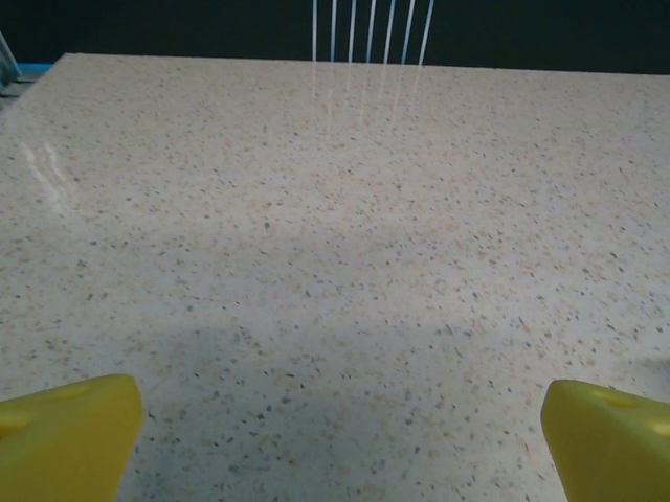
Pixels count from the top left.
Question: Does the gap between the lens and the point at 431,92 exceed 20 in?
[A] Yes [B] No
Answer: [B]

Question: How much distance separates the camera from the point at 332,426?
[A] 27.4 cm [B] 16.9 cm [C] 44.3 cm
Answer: [B]

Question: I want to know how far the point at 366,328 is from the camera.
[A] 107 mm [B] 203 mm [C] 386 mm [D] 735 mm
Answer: [B]

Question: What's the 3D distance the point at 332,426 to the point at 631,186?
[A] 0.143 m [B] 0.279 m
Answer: [B]

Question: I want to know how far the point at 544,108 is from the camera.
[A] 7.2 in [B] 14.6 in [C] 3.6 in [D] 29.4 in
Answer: [B]

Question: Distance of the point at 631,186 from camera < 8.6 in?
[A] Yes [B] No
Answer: [B]

